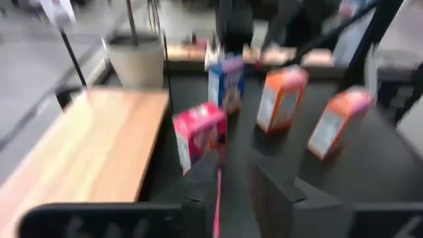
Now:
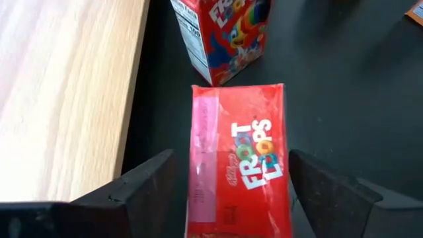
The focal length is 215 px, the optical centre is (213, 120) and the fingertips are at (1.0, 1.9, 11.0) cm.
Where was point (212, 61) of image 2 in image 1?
[192, 161]
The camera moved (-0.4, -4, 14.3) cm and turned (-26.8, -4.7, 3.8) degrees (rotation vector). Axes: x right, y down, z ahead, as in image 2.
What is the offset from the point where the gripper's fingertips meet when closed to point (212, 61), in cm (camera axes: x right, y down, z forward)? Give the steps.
Match in image 1: (192, 161)
Lens distortion: small
With the camera's turn undone = (192, 161) rotated by (26.8, 4.7, -3.8) degrees = (209, 59)
Parallax in x = 209 − 212 = -3 px, too small to triangulate
Estimated depth ≈ 18.9 cm
Right of the camera = (x − centre x) × depth / focal length = (212 − 213) × 18.9 / 215 = -0.1 cm
Down from the camera = (y − centre y) × depth / focal length = (61 − 120) × 18.9 / 215 = -5.2 cm
From the fingertips = (right, down, depth) − fingertips = (-0.1, -5.2, 18.9) − (1.0, 1.9, 11.0) = (-1.1, -7.1, 7.9) cm
Is that point where the fingertips would close? no
